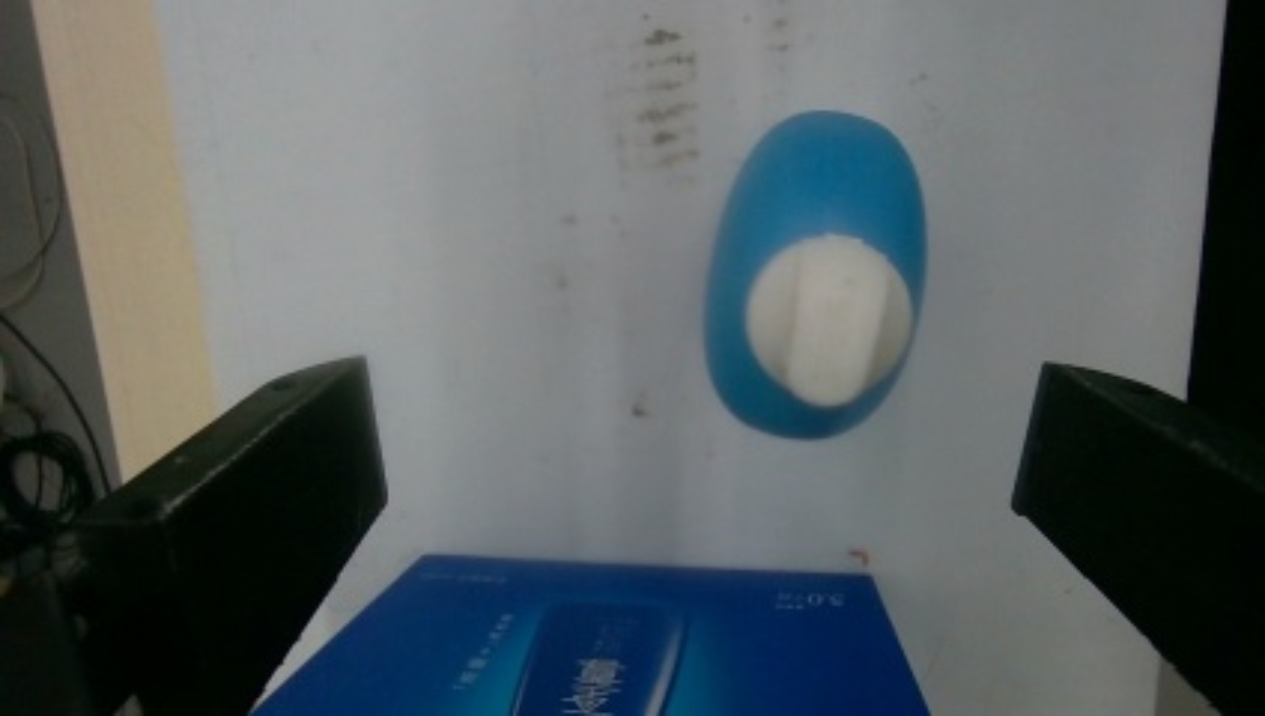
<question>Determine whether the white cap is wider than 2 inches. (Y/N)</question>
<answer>N</answer>
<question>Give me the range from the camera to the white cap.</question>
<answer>4.9 inches</answer>
